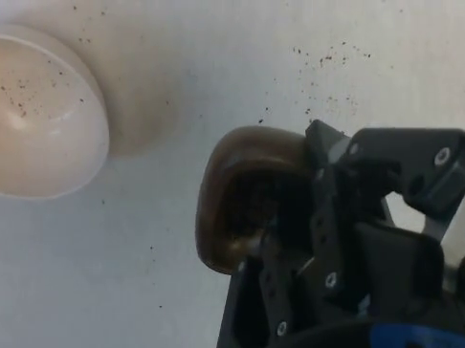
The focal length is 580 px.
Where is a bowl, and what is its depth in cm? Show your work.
Location: (22, 121)
Opposite edges: (22, 27), (22, 197)
Size in pixels = 197 - 27 = 170 px
Actual size ≈ 11.5 cm
Distance = focal length * actual size / size in pixels = 580 * 11.5 / 170 = 39.2 cm
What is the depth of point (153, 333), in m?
0.601
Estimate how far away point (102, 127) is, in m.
0.369
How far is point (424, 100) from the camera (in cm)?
41.9
